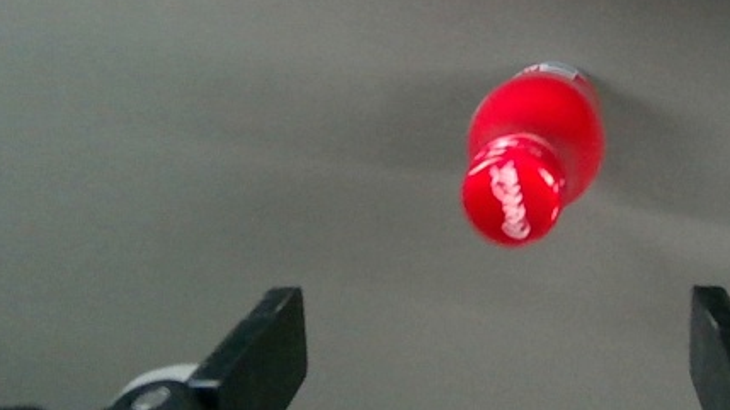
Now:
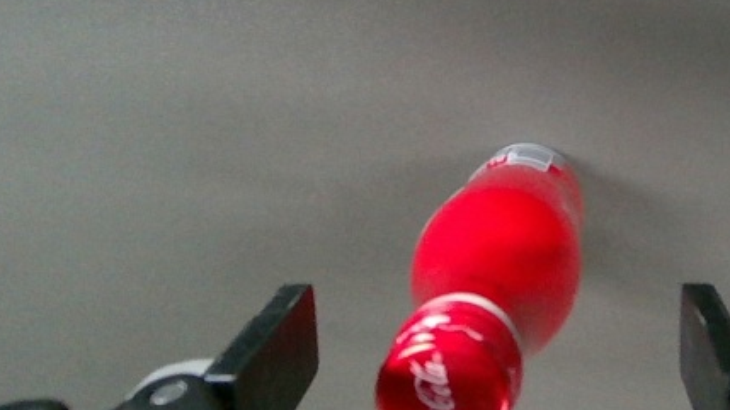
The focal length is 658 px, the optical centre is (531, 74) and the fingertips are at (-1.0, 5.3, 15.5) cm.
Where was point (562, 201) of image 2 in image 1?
[589, 96]
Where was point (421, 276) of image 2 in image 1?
[483, 129]
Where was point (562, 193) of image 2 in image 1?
[587, 94]
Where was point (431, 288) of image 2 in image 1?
[495, 132]
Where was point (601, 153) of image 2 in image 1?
[620, 74]
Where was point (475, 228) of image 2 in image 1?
[523, 100]
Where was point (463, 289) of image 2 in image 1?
[521, 132]
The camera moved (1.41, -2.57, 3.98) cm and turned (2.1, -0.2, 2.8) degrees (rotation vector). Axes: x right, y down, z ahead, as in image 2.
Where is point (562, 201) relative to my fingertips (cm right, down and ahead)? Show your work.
Same point in image 1: (589, 96)
Lens distortion: small
Without the rotation = (589, 96) rotated by (-2.1, 0.2, -2.8) degrees = (593, 117)
Disparity in y = 117 - 201 = -84 px
Pixels from centre = 117 - 74 = 43 px
Depth = (focal length × move down - pixels from centre × move ahead) / disparity = (658 × (-2.57) - 43 × 3.98) / (-84) = (-1691.06 - 171.14) / (-84) = -1862.2 / (-84) = 22.2 cm
Right of the camera = (x - centre x) × depth / focal length = (562 - 531) × 22.2 / 658 = 1.0 cm
Down from the camera = (y - centre y) × depth / focal length = (201 - 74) × 22.2 / 658 = 4.3 cm
Offset = (right, down, depth) - fingertips = (1.0, 4.3, 22.2) - (-1.0, 5.3, 15.5) = (2.0, -1.0, 6.7) cm
Would the fingertips close on that exact spot? no
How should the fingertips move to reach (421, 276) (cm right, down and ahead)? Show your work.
Same point in image 1: (483, 129)
Lens distortion: small
Without the rotation = (483, 129) rotated by (-2.1, 0.2, -2.8) degrees = (488, 156)
Disparity in y = 156 - 276 = -120 px
Pixels from centre = 156 - 74 = 82 px
Depth = (focal length × move down - pixels from centre × move ahead) / disparity = (658 × (-2.57) - 82 × 3.98) / (-120) = (-1691.06 - 326.36) / (-120) = -2017.42 / (-120) = 16.8 cm
Right of the camera = (x - centre x) × depth / focal length = (421 - 531) × 16.8 / 658 = -2.8 cm
Down from the camera = (y - centre y) × depth / focal length = (276 - 74) × 16.8 / 658 = 5.2 cm
Offset = (right, down, depth) - fingertips = (-2.8, 5.2, 16.8) - (-1.0, 5.3, 15.5) = (-1.8, -0.1, 1.3) cm
Would the fingertips close on that exact spot? maybe
